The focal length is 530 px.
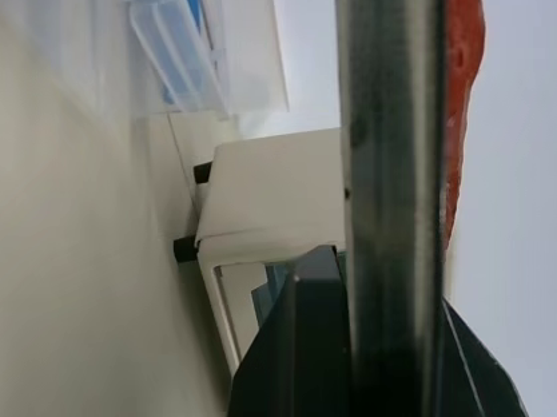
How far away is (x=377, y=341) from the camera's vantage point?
0.187 feet

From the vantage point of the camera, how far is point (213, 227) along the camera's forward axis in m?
0.331

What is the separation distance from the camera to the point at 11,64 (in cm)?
17.0

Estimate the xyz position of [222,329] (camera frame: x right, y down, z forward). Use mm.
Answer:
(-36, 80, 346)

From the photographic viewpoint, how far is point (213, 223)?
33.4 centimetres

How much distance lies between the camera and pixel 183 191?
1.183 feet

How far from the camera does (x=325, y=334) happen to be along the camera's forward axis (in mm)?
67

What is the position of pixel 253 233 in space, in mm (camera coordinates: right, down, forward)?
(-15, 15, 324)

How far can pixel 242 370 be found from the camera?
0.066m

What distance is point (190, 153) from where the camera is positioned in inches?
15.29

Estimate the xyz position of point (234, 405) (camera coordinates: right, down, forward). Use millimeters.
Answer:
(-5, 24, 63)

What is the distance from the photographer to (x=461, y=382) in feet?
0.210
